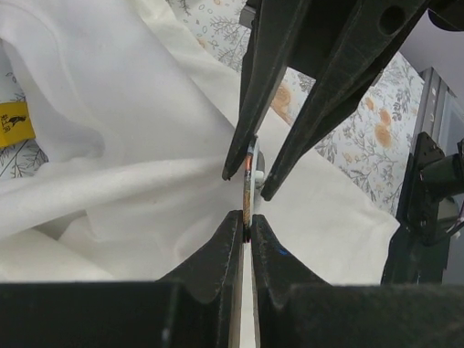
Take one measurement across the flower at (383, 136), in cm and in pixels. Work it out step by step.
Real size ≈ 3.9 cm
Endpoints: (377, 124), (388, 146)
Apparent size = √((388 − 377)² + (146 − 124)²) = 25 px
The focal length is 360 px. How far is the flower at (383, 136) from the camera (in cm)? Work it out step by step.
Depth = focal length × real size / apparent size = 360 × 3.9 / 25 = 56.2 cm
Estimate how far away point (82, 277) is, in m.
0.266
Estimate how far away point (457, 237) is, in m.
0.601
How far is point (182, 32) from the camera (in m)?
0.373
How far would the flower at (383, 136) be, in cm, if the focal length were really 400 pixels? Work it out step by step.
Depth = focal length × real size / apparent size = 400 × 3.9 / 25 = 62.4 cm
